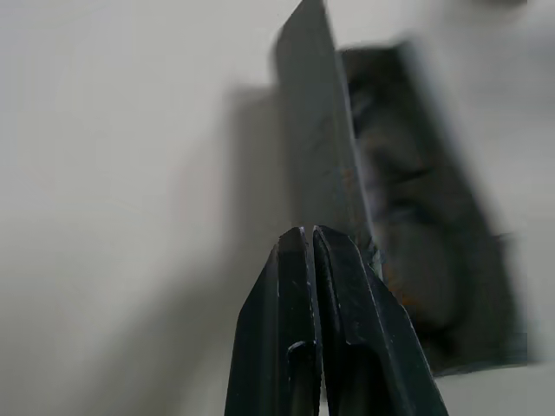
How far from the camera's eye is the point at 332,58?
4.68 inches

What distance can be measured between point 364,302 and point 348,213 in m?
0.038

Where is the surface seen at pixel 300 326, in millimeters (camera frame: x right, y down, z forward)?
(4, 20, 59)

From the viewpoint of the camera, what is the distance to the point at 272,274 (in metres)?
0.071

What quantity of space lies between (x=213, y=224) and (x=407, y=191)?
82mm

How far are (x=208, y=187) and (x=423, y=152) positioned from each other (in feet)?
0.312

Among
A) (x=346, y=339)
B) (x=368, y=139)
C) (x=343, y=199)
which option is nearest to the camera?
(x=346, y=339)

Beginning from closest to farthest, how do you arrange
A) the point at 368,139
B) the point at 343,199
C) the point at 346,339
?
the point at 346,339
the point at 343,199
the point at 368,139

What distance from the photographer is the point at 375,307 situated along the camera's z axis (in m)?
0.063

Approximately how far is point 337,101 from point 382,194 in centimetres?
4.6

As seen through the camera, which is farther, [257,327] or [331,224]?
[331,224]

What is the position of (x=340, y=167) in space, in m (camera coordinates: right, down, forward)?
(0.019, -0.013, 0.106)

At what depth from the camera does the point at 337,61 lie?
0.117 m

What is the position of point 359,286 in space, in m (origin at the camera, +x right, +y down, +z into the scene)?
(0.016, 0.015, 0.067)

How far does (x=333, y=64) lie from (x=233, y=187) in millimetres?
72

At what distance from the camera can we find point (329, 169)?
0.111 m

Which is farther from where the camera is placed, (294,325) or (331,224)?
(331,224)

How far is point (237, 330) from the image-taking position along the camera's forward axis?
64 mm

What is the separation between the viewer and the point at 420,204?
130 mm

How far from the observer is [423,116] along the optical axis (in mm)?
140

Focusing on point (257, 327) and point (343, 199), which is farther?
point (343, 199)

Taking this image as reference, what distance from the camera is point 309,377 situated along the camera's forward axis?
0.059 meters
